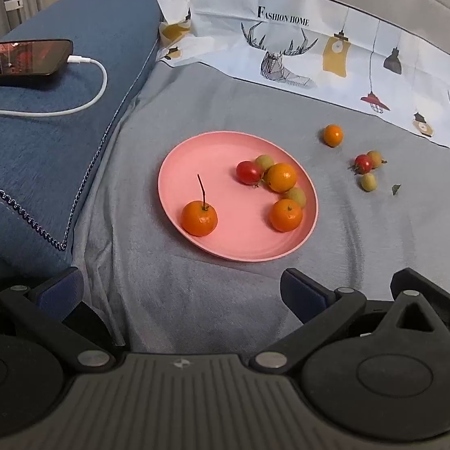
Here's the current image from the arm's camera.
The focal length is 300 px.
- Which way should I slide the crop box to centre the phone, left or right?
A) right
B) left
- B) left
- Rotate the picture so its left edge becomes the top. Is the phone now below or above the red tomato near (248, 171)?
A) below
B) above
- B) above
